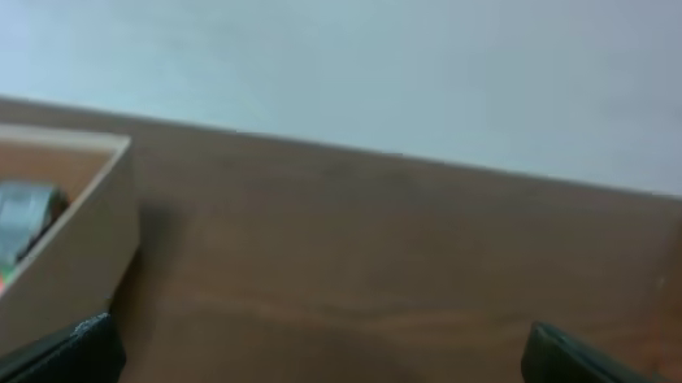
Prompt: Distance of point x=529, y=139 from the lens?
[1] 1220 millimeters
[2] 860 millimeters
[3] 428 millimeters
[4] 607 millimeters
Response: [4] 607 millimeters

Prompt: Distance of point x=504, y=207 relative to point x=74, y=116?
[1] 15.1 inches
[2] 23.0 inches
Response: [2] 23.0 inches

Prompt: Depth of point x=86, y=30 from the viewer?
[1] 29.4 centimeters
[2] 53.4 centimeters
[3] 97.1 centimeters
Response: [2] 53.4 centimeters

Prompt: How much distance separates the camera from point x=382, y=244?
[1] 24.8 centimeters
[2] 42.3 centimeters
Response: [2] 42.3 centimeters

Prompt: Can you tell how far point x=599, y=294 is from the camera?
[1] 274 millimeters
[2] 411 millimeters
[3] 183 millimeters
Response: [2] 411 millimeters

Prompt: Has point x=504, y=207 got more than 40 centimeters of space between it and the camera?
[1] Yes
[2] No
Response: [1] Yes

